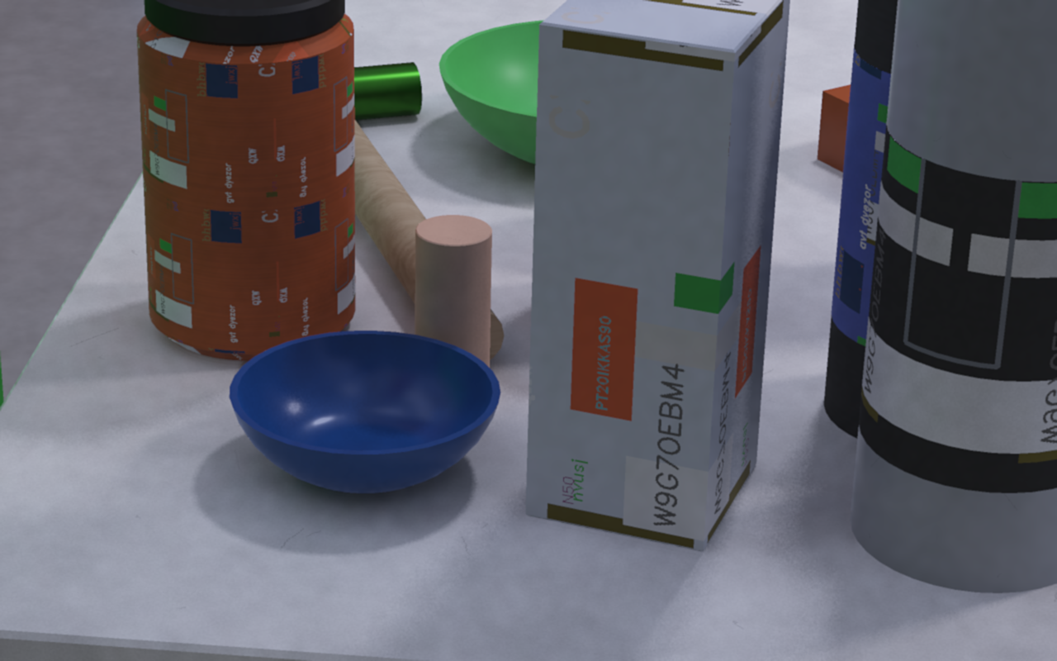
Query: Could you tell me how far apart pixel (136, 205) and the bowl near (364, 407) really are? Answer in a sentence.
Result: As the crow flies, pixel (136, 205) to the bowl near (364, 407) is 24.0cm.
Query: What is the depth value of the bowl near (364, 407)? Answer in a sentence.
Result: Measured from the camera, the bowl near (364, 407) is 98.9cm away.
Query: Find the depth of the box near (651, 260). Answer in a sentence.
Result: Looking through the camera, the box near (651, 260) is about 87.0cm away.
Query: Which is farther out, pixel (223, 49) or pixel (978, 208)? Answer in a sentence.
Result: Measured from the camera, the farther of pixel (223, 49) and pixel (978, 208) is pixel (223, 49).
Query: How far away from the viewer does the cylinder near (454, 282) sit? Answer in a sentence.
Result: Judging by eye, the cylinder near (454, 282) is 98.2cm from the camera.
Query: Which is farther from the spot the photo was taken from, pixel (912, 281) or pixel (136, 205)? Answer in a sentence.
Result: Out of pixel (912, 281) and pixel (136, 205), the one further from the camera is pixel (136, 205).
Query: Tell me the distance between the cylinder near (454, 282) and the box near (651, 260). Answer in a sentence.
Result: The distance from the cylinder near (454, 282) to the box near (651, 260) is 13.2cm.
